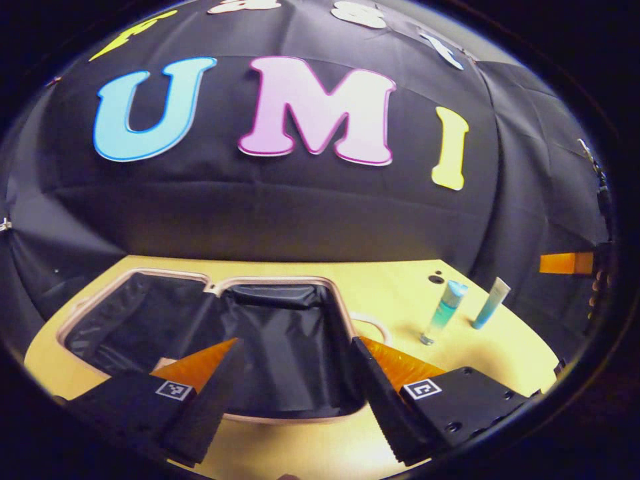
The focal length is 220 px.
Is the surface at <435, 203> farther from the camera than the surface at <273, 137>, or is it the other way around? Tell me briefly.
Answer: the surface at <435, 203>
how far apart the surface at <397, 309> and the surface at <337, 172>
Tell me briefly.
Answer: 38.1 cm or so.
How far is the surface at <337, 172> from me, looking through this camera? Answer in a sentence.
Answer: The surface at <337, 172> sits about 47.8 cm away.
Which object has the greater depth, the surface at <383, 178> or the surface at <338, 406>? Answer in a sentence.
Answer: The surface at <383, 178> sits farther back.
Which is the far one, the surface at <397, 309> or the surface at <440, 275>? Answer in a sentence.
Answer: The surface at <440, 275> is further.
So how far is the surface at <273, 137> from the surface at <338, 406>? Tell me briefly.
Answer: Estimated: 53.5 cm.
